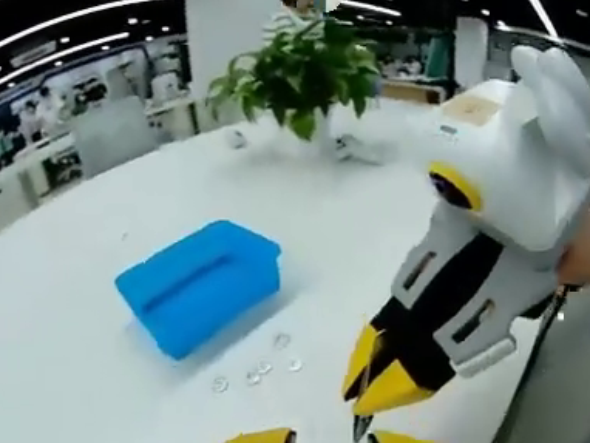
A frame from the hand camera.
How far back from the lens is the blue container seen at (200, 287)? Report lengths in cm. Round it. 38
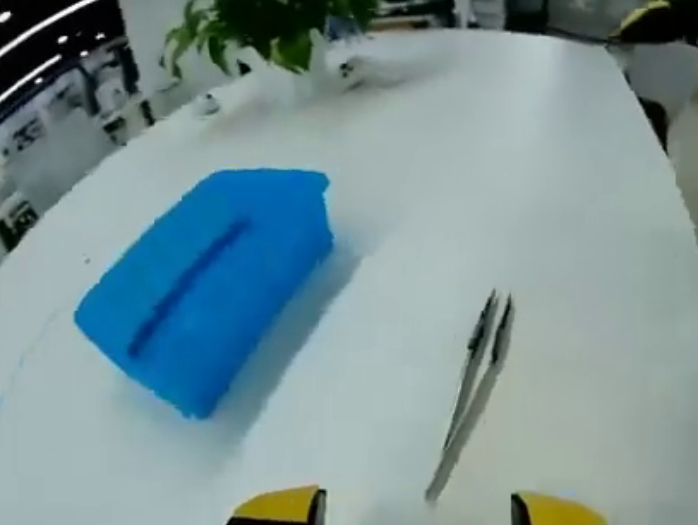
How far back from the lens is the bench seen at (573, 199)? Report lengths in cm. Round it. 25
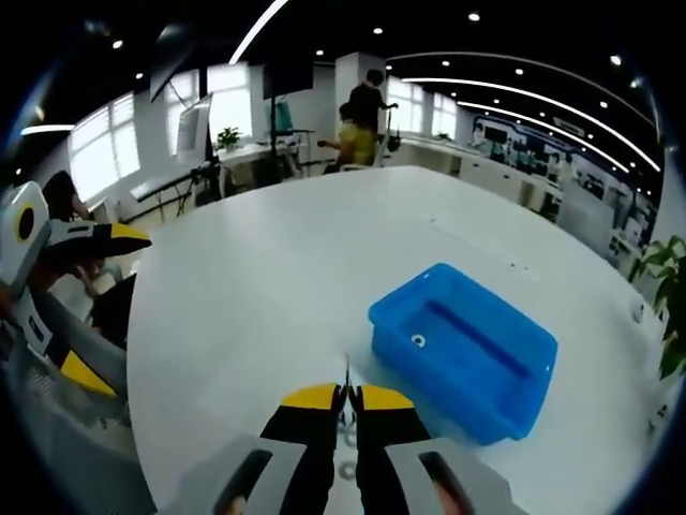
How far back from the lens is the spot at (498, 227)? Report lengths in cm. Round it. 47
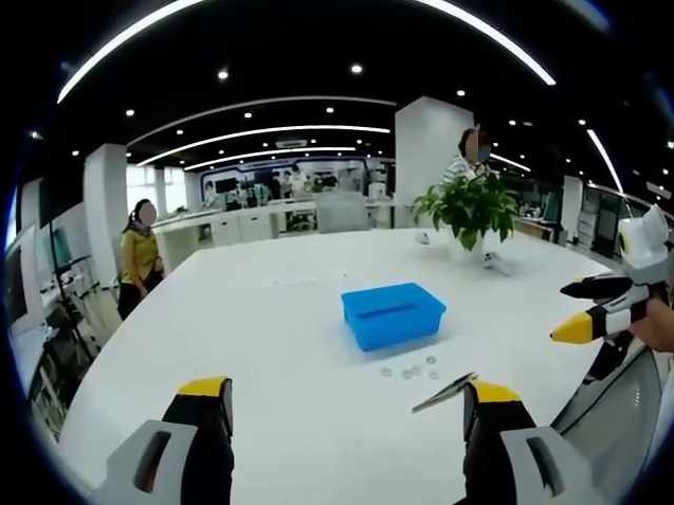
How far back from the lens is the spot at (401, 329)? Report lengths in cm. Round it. 34
